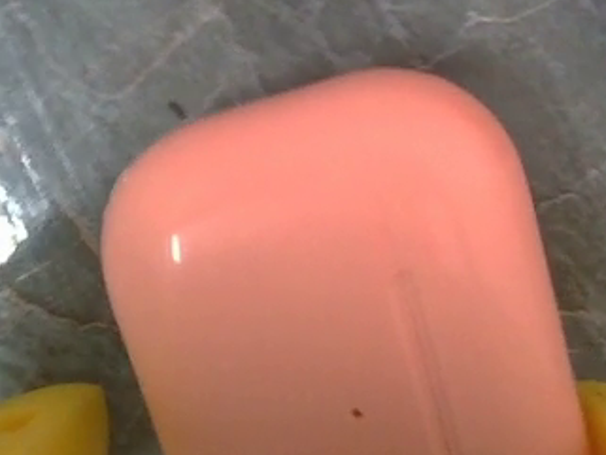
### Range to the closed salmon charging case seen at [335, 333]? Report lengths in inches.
2.9 inches, roughly.

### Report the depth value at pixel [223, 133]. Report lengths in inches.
Roughly 2.9 inches.

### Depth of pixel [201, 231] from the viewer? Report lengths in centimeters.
About 7.2 centimeters from the camera.

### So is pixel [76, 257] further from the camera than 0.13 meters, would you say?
no

